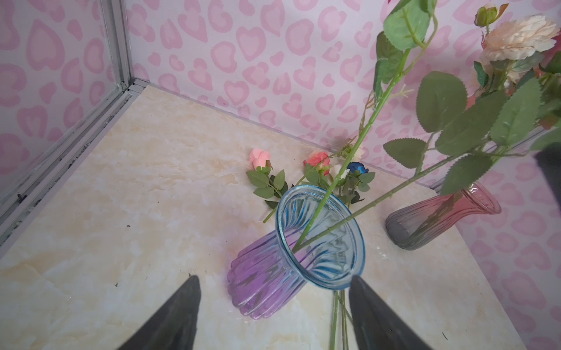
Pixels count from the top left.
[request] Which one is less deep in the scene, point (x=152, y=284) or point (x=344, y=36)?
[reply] point (x=152, y=284)
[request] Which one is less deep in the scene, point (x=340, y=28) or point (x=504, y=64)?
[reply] point (x=504, y=64)
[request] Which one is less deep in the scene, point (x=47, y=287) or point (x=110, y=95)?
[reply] point (x=47, y=287)
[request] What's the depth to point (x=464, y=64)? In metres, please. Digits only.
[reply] 0.519
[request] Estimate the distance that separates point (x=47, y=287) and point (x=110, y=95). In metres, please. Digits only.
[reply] 0.440
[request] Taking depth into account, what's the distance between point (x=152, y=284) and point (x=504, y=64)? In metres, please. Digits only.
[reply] 0.640
